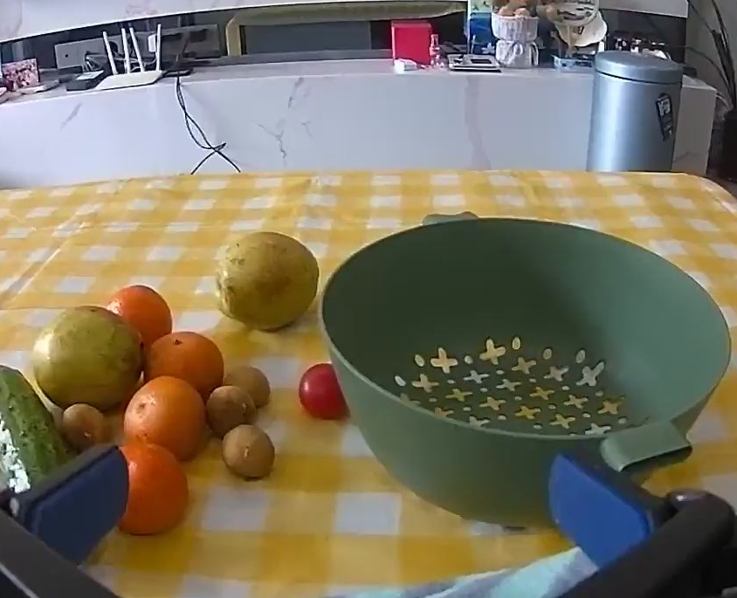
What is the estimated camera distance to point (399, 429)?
0.815 ft

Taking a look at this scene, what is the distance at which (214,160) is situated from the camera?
73.39 inches

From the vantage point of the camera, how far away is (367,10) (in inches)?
74.55

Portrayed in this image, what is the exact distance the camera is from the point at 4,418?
295 mm

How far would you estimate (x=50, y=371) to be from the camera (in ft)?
1.074

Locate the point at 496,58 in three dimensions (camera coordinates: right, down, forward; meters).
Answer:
(0.385, -0.716, 1.835)

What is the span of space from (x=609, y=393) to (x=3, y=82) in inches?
91.85

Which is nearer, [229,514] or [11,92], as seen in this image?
[229,514]

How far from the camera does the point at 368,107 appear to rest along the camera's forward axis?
179.1cm

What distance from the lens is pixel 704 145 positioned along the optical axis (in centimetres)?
178.0

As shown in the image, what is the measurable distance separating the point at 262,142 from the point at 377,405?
66.72 inches

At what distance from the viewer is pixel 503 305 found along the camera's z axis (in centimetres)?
39.0

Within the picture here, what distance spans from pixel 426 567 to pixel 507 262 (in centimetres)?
19.0

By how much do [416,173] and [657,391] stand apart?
1.376ft

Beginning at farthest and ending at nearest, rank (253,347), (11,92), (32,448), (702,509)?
1. (11,92)
2. (253,347)
3. (32,448)
4. (702,509)

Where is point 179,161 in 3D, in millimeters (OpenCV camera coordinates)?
(-560, -411, 1863)

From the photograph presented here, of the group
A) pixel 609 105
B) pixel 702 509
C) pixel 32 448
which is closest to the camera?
pixel 702 509

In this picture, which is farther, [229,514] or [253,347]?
[253,347]

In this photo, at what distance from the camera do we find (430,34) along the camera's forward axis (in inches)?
71.10

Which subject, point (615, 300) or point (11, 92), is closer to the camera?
point (615, 300)

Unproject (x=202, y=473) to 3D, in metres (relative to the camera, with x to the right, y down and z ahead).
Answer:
(-0.083, 0.088, 0.314)

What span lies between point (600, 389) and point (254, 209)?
0.379m

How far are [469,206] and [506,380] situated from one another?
0.868ft
